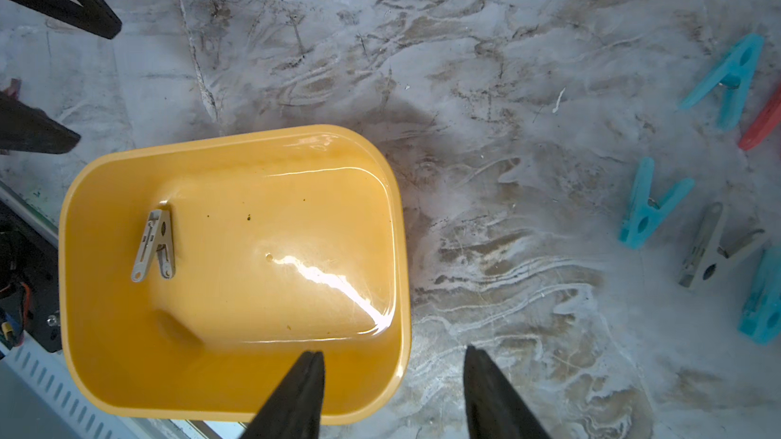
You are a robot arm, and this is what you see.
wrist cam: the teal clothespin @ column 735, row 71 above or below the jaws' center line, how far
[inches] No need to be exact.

up 2 inches

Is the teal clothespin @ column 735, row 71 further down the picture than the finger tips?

no

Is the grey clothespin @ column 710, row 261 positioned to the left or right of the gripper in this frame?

right

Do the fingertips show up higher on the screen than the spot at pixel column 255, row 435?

yes

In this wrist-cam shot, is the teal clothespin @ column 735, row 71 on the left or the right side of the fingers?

right

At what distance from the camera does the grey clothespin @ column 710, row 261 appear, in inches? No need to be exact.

~8 inches

